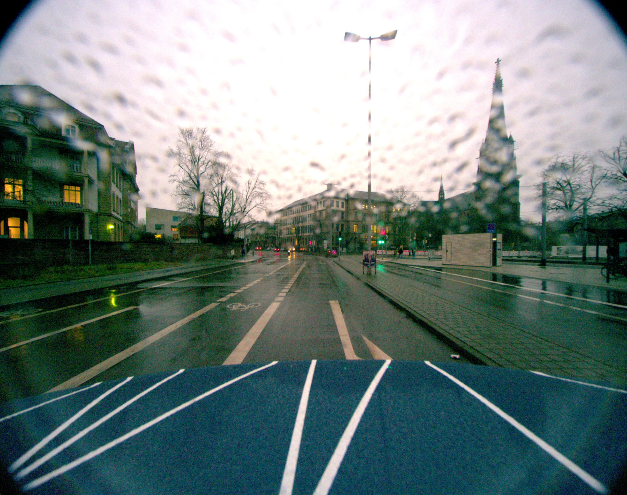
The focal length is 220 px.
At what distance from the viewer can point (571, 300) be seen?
7.21 meters

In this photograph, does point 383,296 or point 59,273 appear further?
point 59,273

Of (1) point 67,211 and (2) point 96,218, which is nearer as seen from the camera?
(1) point 67,211

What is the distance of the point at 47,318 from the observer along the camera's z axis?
589cm

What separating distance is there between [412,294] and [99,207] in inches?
1591

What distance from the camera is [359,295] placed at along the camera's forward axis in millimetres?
7606

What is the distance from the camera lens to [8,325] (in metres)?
5.34

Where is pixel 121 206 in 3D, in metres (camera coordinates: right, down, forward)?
(-34.09, -7.61, 38.79)

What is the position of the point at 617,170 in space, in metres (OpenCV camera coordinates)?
(49.04, -12.85, 35.71)

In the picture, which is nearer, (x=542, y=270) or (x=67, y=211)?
(x=542, y=270)

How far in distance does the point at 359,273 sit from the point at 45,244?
86.7ft

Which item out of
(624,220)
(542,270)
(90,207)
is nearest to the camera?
(542,270)

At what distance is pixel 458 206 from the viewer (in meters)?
66.1

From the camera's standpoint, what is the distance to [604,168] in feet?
136

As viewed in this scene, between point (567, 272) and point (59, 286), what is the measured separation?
28834 mm

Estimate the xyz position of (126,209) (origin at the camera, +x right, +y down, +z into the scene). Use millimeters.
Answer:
(-34518, -7383, 40295)

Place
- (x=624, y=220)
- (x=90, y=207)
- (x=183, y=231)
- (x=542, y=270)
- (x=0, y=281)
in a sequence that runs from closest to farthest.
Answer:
1. (x=0, y=281)
2. (x=542, y=270)
3. (x=90, y=207)
4. (x=624, y=220)
5. (x=183, y=231)

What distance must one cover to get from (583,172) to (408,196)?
34.2 meters

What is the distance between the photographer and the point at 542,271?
52.5 feet

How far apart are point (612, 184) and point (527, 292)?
184 ft

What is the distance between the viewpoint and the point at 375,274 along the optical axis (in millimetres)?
11582

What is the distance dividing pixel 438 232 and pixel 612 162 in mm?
34845

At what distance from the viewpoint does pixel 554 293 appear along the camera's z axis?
27.4ft
